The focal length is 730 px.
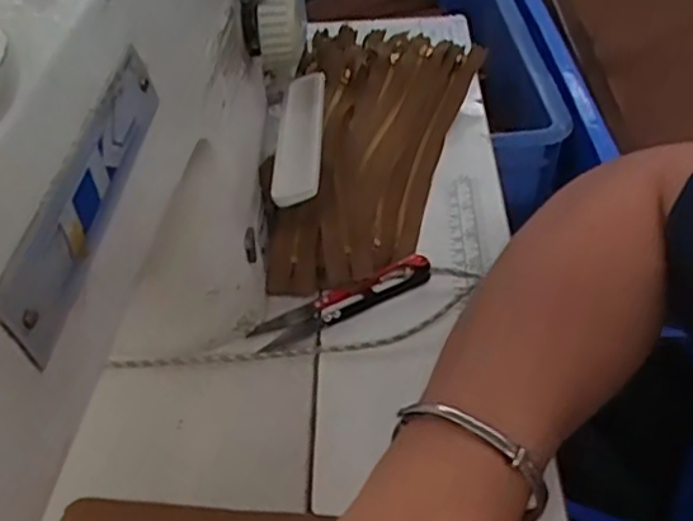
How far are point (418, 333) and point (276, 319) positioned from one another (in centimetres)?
7.8

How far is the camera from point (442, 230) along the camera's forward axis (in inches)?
17.28

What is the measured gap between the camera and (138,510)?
0.327 metres

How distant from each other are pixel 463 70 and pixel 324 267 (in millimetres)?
204

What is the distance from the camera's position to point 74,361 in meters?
0.180

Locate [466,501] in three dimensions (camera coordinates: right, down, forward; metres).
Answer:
(0.041, 0.082, 0.250)

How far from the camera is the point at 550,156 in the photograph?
0.619 metres

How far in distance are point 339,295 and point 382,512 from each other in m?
0.169

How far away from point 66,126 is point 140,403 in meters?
0.208

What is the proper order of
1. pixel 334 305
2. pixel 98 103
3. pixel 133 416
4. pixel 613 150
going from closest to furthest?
1. pixel 98 103
2. pixel 133 416
3. pixel 334 305
4. pixel 613 150

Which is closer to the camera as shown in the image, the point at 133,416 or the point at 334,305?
the point at 133,416

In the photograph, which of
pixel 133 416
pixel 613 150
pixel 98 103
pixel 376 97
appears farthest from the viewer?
pixel 613 150

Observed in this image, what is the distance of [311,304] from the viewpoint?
40.4 cm

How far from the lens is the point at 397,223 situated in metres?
0.434

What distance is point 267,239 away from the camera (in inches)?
15.84

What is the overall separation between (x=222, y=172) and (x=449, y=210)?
0.578 ft

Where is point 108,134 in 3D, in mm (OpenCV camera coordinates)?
(-66, -35, 204)

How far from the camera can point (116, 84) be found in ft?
0.698

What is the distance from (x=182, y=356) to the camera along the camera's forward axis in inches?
15.01

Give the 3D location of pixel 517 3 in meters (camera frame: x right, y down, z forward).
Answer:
(0.183, -0.275, 0.785)

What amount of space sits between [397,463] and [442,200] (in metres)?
0.228

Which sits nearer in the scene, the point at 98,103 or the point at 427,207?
the point at 98,103

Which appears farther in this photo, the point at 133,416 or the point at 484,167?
the point at 484,167
